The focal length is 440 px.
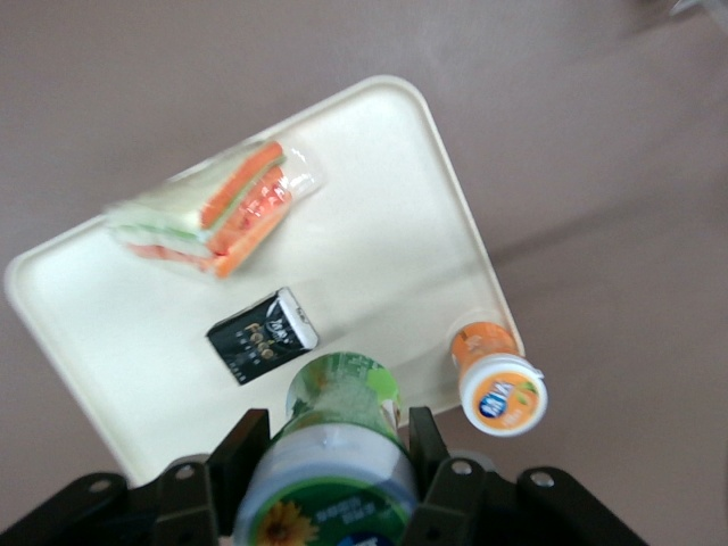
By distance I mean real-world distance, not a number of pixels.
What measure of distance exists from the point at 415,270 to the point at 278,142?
0.147 meters

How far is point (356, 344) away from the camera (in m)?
0.377

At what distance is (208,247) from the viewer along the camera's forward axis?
0.904 ft

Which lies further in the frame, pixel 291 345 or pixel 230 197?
pixel 291 345

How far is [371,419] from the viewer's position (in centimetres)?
13.5

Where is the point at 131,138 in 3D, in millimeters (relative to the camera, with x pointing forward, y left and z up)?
(345, 189, 108)

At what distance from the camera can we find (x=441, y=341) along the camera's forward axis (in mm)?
371

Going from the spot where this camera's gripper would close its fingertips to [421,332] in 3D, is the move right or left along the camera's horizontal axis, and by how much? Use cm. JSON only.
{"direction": "right", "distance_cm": 5.4}

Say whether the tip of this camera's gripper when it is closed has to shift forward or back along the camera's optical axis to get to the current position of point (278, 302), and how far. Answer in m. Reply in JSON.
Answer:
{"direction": "forward", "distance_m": 0.192}

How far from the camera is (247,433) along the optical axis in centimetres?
12.7

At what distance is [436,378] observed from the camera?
380 millimetres

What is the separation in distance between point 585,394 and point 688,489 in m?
0.140

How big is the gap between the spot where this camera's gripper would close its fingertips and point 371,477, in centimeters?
4.5

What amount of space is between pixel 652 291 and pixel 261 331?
31.7cm

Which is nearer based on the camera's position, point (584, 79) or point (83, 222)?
point (584, 79)

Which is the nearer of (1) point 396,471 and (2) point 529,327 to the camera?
(1) point 396,471

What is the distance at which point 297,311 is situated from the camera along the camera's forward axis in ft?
1.190

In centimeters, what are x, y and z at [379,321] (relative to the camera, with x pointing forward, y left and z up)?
(37.0, -0.9, -4.0)

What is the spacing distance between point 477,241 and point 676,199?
15.4 cm

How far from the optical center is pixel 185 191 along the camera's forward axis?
0.297m

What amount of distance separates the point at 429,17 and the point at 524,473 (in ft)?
1.017

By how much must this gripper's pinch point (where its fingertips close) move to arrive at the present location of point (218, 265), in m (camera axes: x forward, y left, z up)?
(0.126, 0.086, 0.058)

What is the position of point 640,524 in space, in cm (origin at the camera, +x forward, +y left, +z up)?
(40.9, -25.6, -23.7)

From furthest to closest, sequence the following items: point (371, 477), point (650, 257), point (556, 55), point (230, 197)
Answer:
point (650, 257)
point (556, 55)
point (230, 197)
point (371, 477)

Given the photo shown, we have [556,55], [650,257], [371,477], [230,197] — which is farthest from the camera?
[650,257]

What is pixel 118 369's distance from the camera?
397 mm

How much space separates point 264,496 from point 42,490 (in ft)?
1.564
